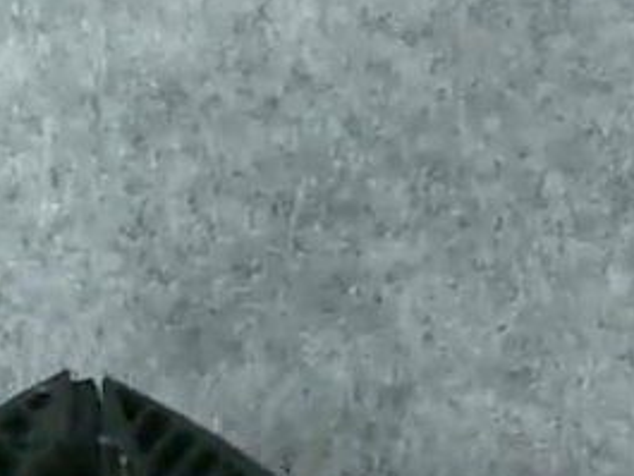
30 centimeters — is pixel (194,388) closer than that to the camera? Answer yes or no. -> yes
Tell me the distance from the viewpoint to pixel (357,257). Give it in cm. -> 16.1 centimeters
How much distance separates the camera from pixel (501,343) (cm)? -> 16.4 centimeters
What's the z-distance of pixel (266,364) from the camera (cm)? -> 15.6 centimeters
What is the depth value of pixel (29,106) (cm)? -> 15.1 centimeters
